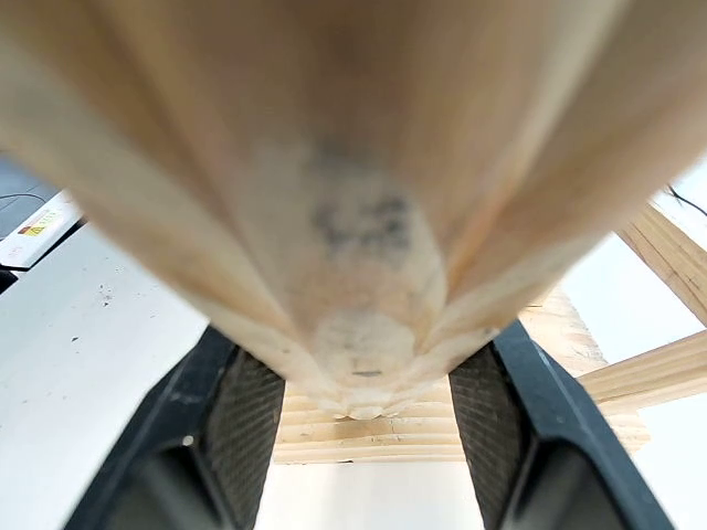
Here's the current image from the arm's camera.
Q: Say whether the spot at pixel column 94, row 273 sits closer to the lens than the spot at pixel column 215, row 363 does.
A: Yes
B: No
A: B
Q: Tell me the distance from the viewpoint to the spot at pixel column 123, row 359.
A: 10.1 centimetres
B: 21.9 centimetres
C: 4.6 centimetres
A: B
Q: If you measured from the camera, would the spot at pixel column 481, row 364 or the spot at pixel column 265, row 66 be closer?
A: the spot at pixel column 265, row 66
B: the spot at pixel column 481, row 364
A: A
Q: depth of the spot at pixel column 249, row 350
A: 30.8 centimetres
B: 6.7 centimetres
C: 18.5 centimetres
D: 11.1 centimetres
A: B
